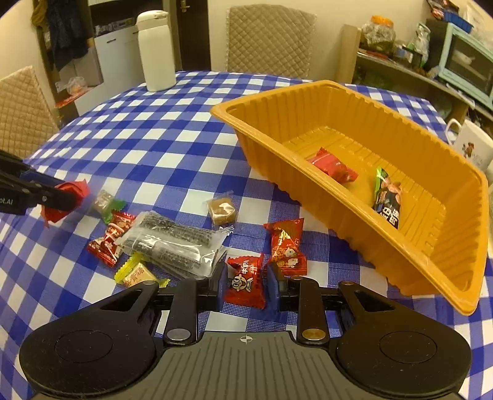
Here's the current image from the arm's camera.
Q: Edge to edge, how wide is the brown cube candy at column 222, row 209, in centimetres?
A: 2.3 centimetres
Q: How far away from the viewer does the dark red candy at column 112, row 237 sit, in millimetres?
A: 173 millimetres
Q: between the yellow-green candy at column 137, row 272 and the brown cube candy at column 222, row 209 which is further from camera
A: The brown cube candy
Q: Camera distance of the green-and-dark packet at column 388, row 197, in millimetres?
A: 187 millimetres
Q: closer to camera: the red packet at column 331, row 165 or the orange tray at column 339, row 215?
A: The orange tray
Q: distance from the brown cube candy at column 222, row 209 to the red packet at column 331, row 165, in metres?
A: 0.109 metres
